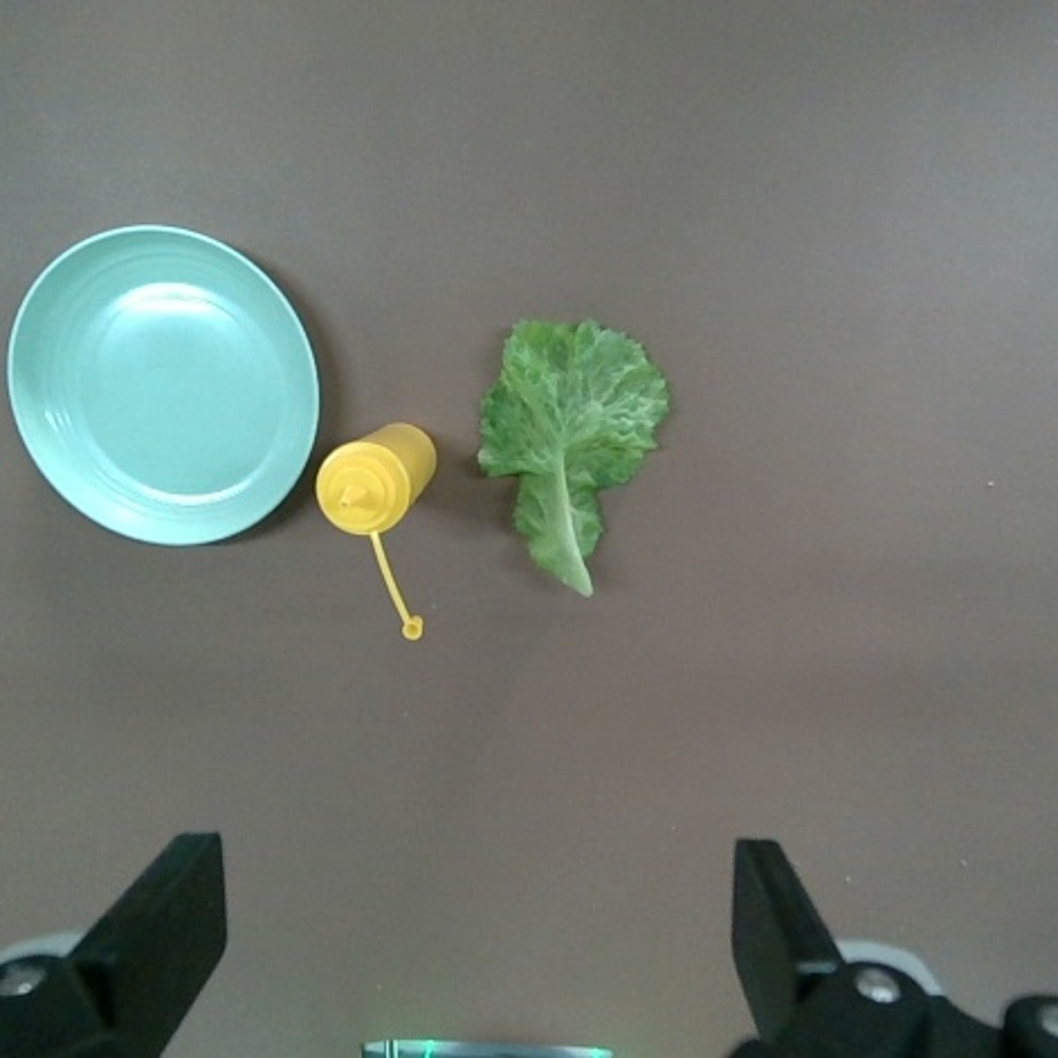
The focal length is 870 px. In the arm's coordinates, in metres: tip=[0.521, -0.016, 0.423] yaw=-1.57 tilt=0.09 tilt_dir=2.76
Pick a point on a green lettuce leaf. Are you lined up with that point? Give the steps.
Green lettuce leaf: pixel (571, 414)
Where the gripper would land: (542, 512)
Offset right in the image ≈ 0.020 m
Offset up in the image ≈ 0.062 m
Image right, in the arm's axes = (cos(yaw), sin(yaw)) = (cos(-1.57), sin(-1.57)) = (0.001, -1.000)
Image up, in the arm's axes = (-sin(yaw), cos(yaw)) = (1.000, 0.001)
Move = offset right * image right + offset up * image up = 0.020 * (0.001, -1.000) + 0.062 * (1.000, 0.001) = (0.062, -0.020) m
New position = tip + move = (0.521, -0.016) + (0.062, -0.020) = (0.583, -0.036) m
Distance to move = sqrt(0.062^2 + (-0.020)^2) = 0.065 m
Lined up (within 0.02 m)? 0.065 >= 0.02, so no
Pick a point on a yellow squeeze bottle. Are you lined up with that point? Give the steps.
Yellow squeeze bottle: pixel (371, 477)
Where the gripper would land: (542, 512)
Offset right in the image ≈ -0.079 m
Offset up in the image ≈ 0.039 m
Image right, in the arm's axes = (cos(yaw), sin(yaw)) = (cos(-1.57), sin(-1.57)) = (0.001, -1.000)
Image up, in the arm's axes = (-sin(yaw), cos(yaw)) = (1.000, 0.001)
Move = offset right * image right + offset up * image up = -0.079 * (0.001, -1.000) + 0.039 * (1.000, 0.001) = (0.039, 0.079) m
New position = tip + move = (0.521, -0.016) + (0.039, 0.079) = (0.560, 0.063) m
Distance to move = sqrt(0.039^2 + 0.079^2) = 0.088 m
Lined up (within 0.02 m)? 0.088 >= 0.02, so no
